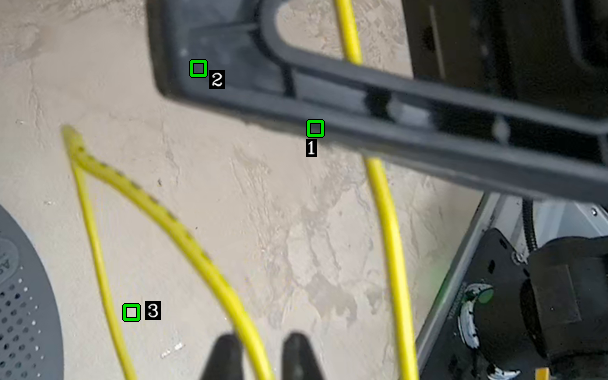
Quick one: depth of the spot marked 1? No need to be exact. 0.07 m
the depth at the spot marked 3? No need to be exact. 0.35 m
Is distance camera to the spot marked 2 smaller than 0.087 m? yes
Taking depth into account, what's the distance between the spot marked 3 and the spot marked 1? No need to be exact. 0.31 m
